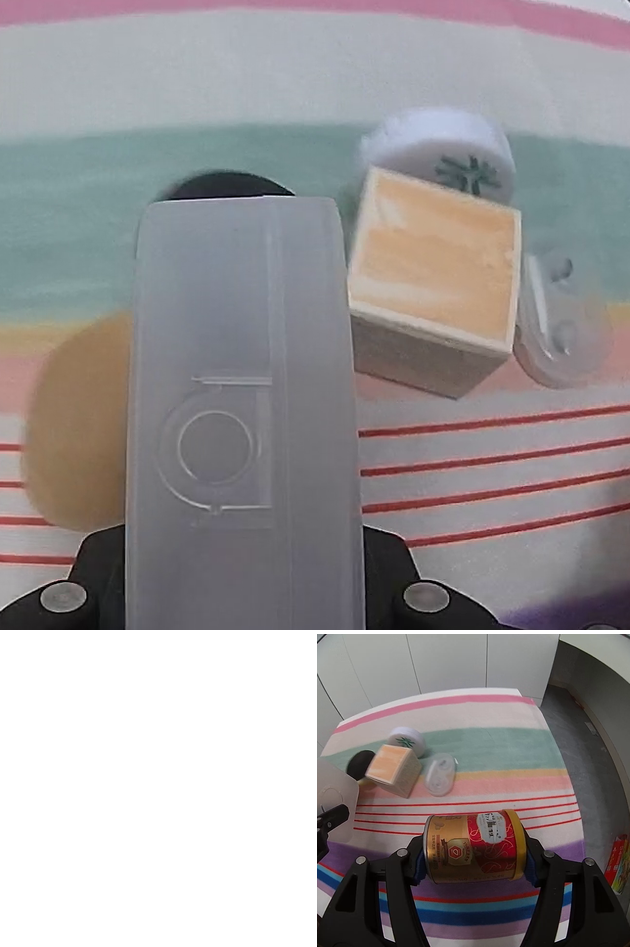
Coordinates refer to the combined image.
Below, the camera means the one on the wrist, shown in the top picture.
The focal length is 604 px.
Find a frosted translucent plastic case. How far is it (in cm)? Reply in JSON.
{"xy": [243, 357], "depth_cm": 7.7}
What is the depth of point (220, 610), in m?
0.069
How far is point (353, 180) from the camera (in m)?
0.227
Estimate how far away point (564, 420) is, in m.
0.191
